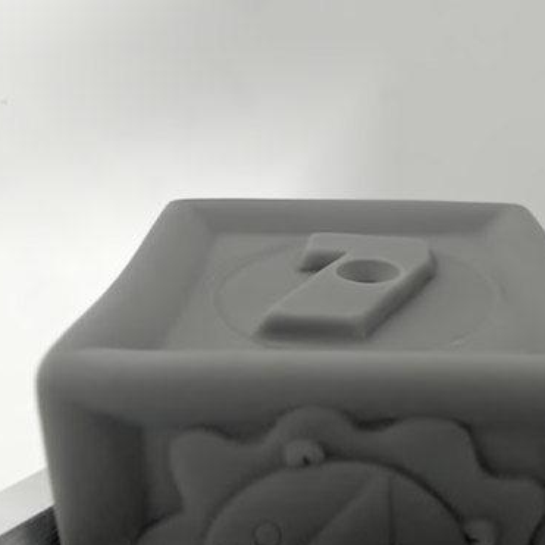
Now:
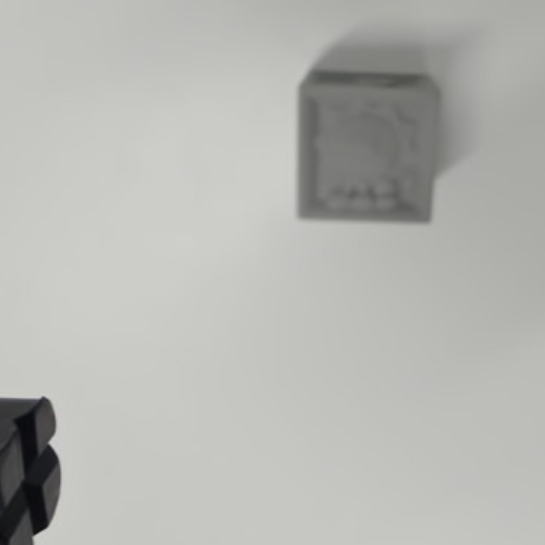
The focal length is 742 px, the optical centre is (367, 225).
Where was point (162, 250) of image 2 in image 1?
out of view
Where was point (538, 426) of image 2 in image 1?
out of view
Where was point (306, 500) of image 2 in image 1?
out of view
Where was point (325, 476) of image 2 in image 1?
out of view
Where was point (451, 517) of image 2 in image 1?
out of view
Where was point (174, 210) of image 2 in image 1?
[8, 370]
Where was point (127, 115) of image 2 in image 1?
out of view
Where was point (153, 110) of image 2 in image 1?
out of view
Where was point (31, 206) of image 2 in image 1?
out of view
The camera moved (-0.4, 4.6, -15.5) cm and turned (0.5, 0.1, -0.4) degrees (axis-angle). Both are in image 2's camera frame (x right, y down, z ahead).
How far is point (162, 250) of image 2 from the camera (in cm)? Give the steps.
Match in image 1: out of view, so can't triangulate
Estimated depth ~ 35.7 cm
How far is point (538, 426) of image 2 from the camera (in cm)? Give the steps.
Match in image 1: out of view, so can't triangulate
Estimated depth ~ 38.3 cm
